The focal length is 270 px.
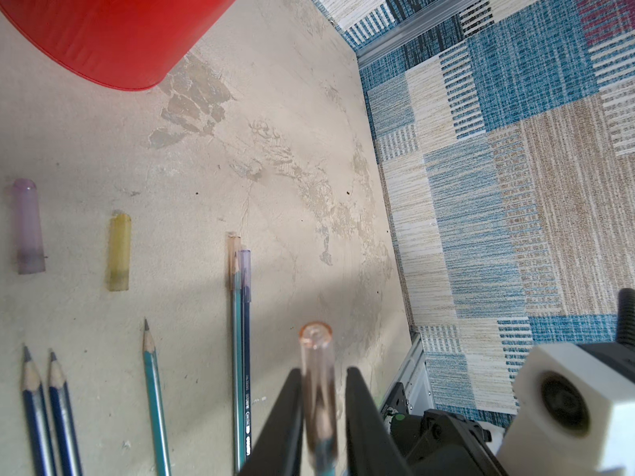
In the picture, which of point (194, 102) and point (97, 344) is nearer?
point (97, 344)

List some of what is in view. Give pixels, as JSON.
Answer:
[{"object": "clear pink protective cover", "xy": [317, 371]}]

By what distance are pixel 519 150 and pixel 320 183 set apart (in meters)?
0.453

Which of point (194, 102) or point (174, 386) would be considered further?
point (194, 102)

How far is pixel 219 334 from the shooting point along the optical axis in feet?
0.760

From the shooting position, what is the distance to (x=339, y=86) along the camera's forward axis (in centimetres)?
54.9

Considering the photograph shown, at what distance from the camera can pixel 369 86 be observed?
0.715 m

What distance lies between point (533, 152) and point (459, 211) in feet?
0.588

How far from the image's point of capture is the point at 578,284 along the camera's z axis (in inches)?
20.03

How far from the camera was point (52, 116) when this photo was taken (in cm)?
16.7

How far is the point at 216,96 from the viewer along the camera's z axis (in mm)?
278

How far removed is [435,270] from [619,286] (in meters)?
0.327

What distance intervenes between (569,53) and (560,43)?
0.088 feet

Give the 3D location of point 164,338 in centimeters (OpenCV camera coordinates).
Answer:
(-10.9, 6.8, 19.7)

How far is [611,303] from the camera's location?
485mm

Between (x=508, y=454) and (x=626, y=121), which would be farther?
(x=626, y=121)

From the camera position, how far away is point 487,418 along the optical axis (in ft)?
2.042

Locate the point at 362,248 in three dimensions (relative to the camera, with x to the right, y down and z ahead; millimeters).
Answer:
(85, 19, 499)
